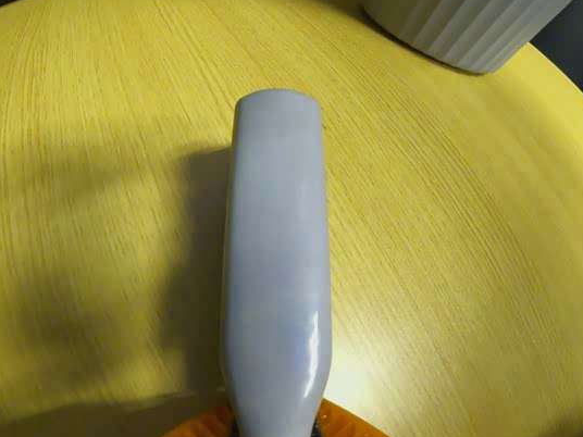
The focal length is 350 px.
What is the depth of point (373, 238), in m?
0.160
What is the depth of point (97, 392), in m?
0.115
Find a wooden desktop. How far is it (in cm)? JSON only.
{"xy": [16, 209], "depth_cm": 13.2}
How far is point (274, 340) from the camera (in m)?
0.088
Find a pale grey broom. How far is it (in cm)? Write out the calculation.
Pixel: (277, 252)
Edges: (225, 360), (331, 360)
Size in the image = 331 - 225 = 106 px
True size ≈ 2.9 cm
Distance = focal length * true size / size in the image = 350 * 2.9 / 106 = 9.6 cm
